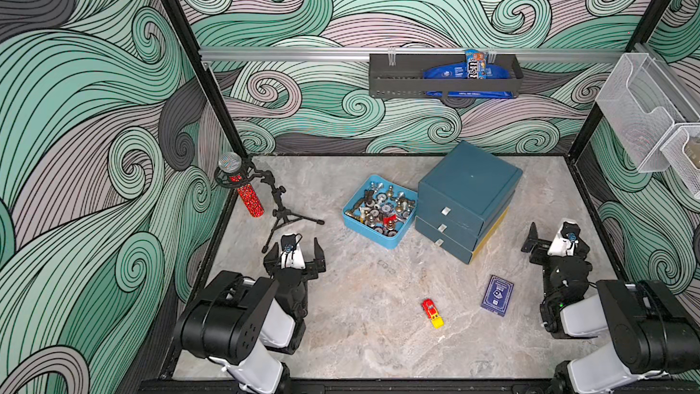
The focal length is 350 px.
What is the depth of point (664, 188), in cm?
87.1
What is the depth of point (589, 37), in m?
0.950
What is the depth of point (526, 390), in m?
0.757
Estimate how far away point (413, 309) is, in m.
0.889
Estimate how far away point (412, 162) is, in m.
1.218
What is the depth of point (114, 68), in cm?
70.9
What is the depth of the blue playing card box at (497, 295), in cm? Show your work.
Opposite edges: (492, 312), (502, 278)
Physical size ≈ 9.2 cm
Size in the image = √((502 − 492)² + (312 − 278)²) = 35 px
Distance from the camera = focal length × physical size / size in the image = 350 × 9.2 / 35 = 92.0 cm
